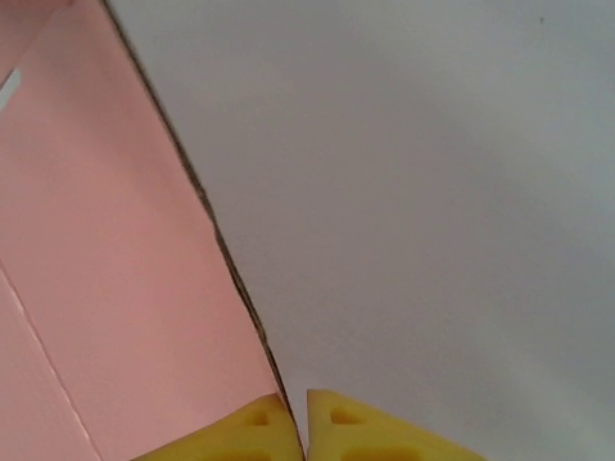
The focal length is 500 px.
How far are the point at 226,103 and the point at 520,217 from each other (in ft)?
0.473

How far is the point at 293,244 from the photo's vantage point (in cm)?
22.1

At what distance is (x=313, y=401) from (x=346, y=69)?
18.8 cm

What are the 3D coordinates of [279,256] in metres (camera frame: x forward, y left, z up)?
(0.221, 0.012, -0.011)

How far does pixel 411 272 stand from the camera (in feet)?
0.705

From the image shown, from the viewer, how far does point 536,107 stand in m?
0.228

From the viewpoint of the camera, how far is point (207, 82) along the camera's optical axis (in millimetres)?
243

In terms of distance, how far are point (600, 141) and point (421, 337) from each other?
11.8 cm

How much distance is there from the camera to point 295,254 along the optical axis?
0.220 meters

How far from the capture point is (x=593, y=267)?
0.210 m

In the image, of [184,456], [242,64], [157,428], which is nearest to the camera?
[184,456]

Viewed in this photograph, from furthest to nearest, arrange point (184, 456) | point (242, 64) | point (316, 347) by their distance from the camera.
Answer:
point (242, 64) > point (316, 347) > point (184, 456)

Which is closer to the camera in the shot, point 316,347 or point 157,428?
point 157,428

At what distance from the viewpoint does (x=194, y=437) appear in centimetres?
7.4

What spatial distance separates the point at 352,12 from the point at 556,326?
0.173 metres

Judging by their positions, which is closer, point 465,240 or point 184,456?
point 184,456

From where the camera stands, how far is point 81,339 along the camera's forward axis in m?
0.174

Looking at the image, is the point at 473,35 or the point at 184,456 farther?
the point at 473,35

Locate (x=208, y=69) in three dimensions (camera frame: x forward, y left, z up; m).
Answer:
(0.245, 0.049, 0.079)

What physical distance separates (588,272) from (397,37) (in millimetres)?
137

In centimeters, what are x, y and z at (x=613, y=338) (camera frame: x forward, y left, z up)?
(20.3, -12.3, -4.3)

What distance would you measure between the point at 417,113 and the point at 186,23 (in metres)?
0.125

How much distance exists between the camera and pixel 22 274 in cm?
17.9
